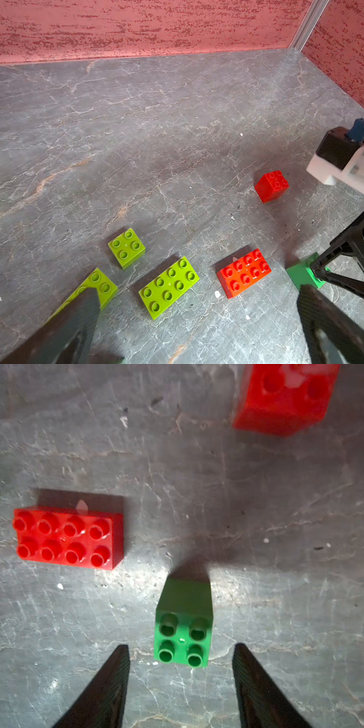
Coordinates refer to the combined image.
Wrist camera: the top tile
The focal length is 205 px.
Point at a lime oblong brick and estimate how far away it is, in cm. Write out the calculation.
Position in the image: (167, 286)
Opposite edges: (159, 275), (177, 299)
Apparent span = √((177 - 159)² + (299 - 275)²) = 30 px
Real span ≈ 3.2 cm
Depth = focal length × real span / apparent span = 205 × 3.2 / 30 = 21.9 cm
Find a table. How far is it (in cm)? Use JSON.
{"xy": [161, 126], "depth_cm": 38.6}
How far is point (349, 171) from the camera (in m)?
0.186
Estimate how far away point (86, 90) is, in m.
0.391
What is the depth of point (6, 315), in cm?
20.4
